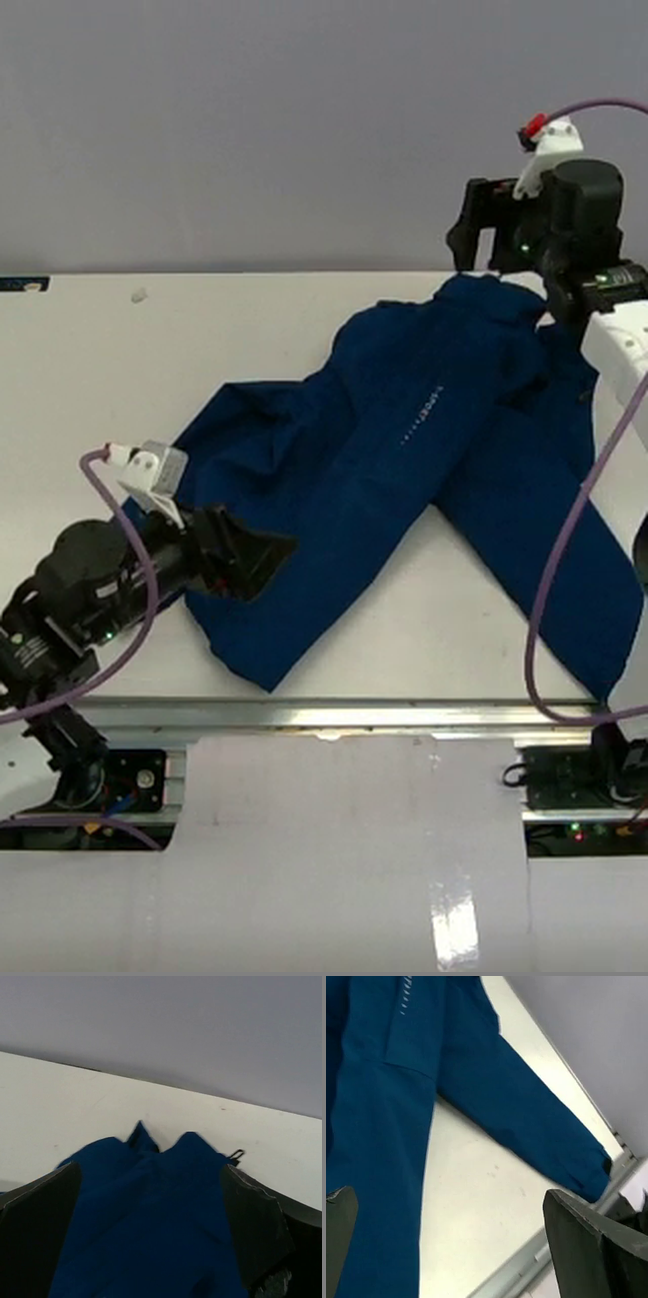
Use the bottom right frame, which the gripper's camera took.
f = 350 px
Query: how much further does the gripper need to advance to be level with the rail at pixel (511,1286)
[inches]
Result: 2.4in
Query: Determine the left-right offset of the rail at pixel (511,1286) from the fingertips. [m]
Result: 0.066m right
